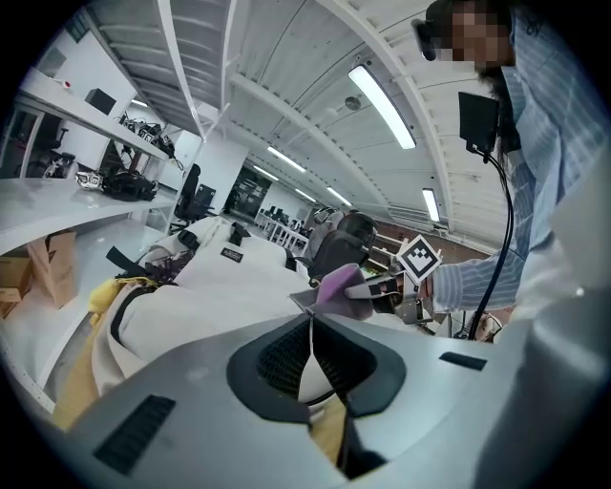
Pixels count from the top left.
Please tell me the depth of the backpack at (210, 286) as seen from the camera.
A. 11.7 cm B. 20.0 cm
B.
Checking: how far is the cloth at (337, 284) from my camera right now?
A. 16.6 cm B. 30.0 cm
B.
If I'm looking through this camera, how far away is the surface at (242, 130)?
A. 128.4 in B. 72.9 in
A.
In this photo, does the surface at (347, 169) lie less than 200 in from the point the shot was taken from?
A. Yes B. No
A.
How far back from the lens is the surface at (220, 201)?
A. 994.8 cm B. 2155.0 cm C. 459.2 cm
C.
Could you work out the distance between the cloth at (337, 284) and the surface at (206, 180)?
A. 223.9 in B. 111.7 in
A.
